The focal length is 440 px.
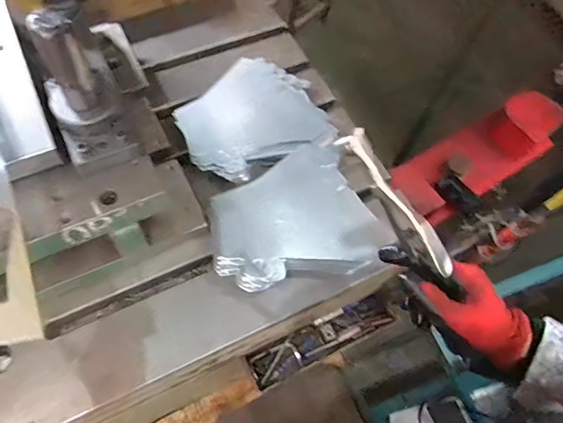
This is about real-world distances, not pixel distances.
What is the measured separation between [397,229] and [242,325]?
283mm

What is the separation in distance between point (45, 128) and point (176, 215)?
8.30 inches

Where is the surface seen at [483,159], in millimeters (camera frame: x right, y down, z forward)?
(539, -138, 1218)

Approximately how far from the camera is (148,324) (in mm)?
585

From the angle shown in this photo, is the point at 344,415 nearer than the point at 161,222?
No

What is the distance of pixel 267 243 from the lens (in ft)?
1.927

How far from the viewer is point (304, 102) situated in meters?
0.779

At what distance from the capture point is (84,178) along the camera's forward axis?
0.502m

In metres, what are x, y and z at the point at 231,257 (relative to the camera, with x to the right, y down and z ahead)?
(-0.066, 0.060, 0.574)

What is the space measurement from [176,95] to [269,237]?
0.334 m

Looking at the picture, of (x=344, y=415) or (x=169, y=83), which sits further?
(x=344, y=415)

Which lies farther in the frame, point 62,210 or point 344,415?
point 344,415

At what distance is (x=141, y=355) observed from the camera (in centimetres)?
57.5

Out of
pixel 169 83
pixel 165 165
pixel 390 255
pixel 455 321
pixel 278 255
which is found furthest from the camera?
pixel 169 83

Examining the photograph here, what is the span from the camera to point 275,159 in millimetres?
711

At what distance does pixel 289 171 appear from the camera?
2.123 feet

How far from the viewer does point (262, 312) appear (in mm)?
610

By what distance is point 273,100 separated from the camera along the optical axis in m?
0.785

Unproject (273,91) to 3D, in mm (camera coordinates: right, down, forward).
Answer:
(-16, -211, 791)

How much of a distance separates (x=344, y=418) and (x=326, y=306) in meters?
0.810

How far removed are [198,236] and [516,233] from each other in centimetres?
45.2

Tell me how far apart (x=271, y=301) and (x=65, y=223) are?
28.4 cm

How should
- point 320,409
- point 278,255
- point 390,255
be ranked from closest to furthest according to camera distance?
point 390,255, point 278,255, point 320,409
